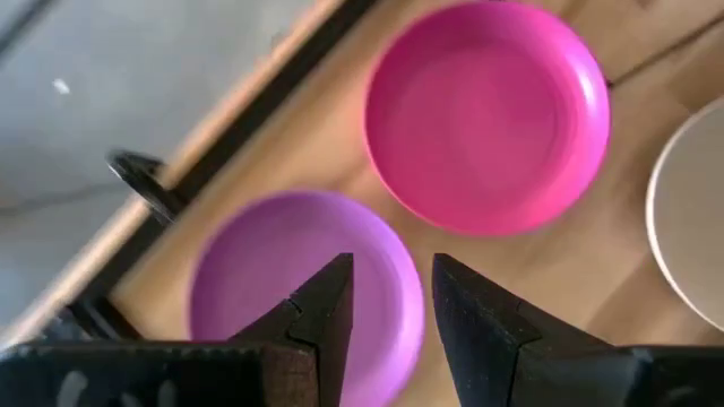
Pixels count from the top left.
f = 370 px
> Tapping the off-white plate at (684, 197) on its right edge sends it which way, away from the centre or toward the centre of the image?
toward the centre
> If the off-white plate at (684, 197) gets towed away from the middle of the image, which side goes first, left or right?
right
